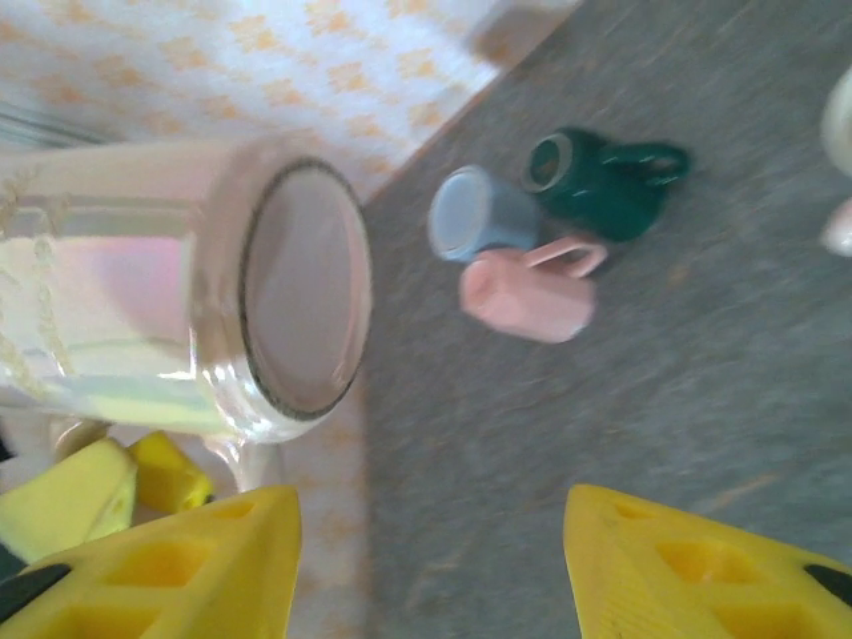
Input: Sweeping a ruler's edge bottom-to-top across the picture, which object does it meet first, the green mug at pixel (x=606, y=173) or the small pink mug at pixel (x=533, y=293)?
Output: the small pink mug
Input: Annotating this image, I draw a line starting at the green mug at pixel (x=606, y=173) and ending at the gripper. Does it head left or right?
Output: left
